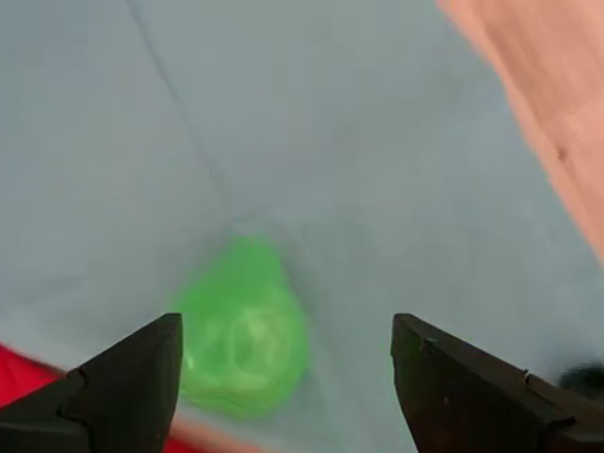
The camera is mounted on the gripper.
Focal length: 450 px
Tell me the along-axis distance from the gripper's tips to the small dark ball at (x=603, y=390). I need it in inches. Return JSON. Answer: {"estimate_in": 1}
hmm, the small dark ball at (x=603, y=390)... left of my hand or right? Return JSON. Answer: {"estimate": "right"}
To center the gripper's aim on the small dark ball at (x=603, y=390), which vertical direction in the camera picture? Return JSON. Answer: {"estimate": "down"}
